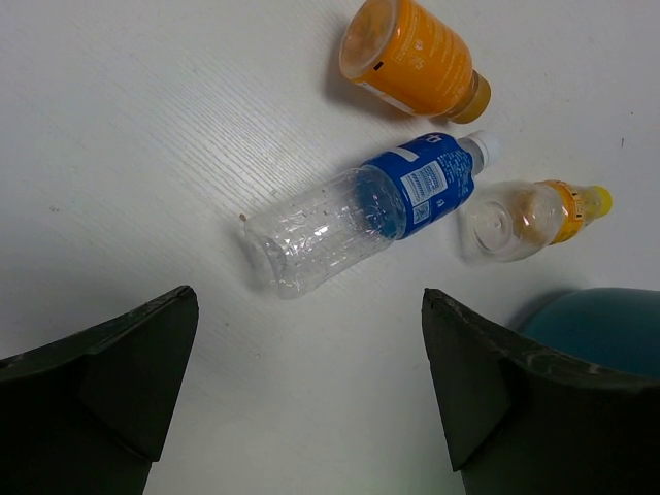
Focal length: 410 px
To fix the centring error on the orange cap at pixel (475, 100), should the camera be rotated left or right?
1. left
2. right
2. right
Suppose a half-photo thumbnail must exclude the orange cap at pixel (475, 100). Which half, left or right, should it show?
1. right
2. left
2. left
